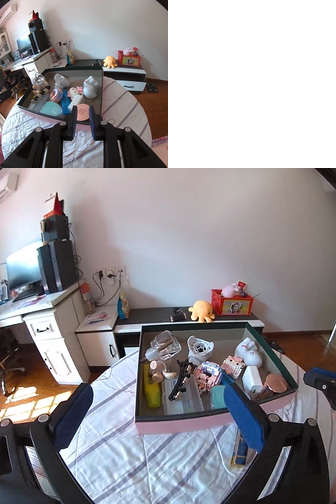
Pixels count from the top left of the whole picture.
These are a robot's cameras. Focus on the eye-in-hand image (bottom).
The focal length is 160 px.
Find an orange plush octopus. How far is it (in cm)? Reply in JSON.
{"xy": [202, 310], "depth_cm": 109.2}
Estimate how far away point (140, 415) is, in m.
0.193
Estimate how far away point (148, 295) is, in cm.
131.3
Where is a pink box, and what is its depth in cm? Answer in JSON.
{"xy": [181, 423], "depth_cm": 19.0}
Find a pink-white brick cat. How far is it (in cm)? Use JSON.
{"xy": [233, 366], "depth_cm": 28.1}
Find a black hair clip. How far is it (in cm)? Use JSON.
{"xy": [181, 380], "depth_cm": 24.4}
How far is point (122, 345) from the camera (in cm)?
115.6
